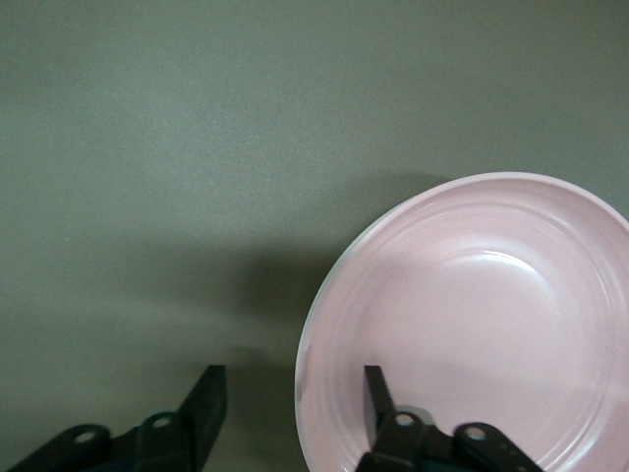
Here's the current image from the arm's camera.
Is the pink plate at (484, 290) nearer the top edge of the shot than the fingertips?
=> Yes
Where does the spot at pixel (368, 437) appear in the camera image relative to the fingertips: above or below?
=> Below
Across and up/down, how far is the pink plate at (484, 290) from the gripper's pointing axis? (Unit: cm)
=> Right: 9.9 centimeters; up: 3.2 centimeters
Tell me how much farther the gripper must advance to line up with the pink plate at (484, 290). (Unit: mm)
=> 42 millimeters
